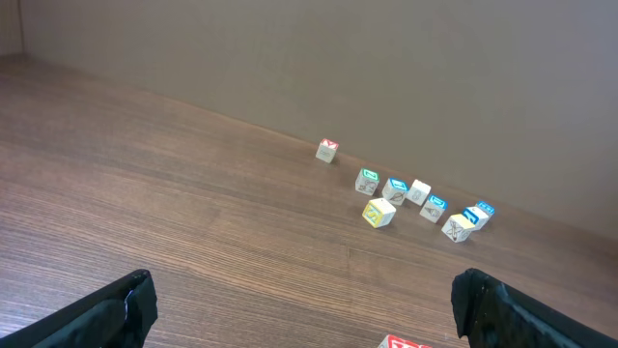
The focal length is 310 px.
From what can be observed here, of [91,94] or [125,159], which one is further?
[91,94]

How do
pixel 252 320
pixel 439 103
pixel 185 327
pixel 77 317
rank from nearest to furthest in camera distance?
pixel 77 317, pixel 185 327, pixel 252 320, pixel 439 103

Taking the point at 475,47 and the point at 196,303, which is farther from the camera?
the point at 475,47

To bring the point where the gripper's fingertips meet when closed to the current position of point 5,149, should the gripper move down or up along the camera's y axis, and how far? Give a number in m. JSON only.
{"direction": "up", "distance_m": 0.062}

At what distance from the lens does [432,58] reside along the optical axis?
538 mm

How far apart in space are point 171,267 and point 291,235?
0.452 feet

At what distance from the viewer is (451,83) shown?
0.56 metres

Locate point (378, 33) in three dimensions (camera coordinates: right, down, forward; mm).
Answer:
(113, -237, 523)

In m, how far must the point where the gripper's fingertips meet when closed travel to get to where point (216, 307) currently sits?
0.20

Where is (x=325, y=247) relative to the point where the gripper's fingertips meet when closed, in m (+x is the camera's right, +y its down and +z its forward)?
(0.019, 0.053, 0.279)

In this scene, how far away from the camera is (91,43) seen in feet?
1.82

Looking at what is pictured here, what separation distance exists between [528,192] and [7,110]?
90.7 cm

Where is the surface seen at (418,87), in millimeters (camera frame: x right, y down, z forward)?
(194, -157, 564)

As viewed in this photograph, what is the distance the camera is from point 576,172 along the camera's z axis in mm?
634

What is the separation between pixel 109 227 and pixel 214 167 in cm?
16.7

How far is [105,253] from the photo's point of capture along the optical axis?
27.4 cm

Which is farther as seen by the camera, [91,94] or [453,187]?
[453,187]

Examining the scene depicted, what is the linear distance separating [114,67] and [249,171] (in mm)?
350

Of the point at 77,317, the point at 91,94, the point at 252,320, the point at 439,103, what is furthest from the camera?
the point at 439,103

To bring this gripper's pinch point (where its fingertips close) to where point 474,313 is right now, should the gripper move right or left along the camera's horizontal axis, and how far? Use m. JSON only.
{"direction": "right", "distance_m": 0.047}

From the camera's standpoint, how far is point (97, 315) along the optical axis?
0.227 feet

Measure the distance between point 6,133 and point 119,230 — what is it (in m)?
0.21

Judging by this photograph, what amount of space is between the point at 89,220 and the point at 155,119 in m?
0.25

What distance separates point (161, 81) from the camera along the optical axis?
58.0 cm

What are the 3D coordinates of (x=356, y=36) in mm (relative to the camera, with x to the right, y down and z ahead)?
(78, -233, 526)

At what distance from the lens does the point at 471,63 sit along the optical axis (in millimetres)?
539

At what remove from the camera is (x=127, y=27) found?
538 mm
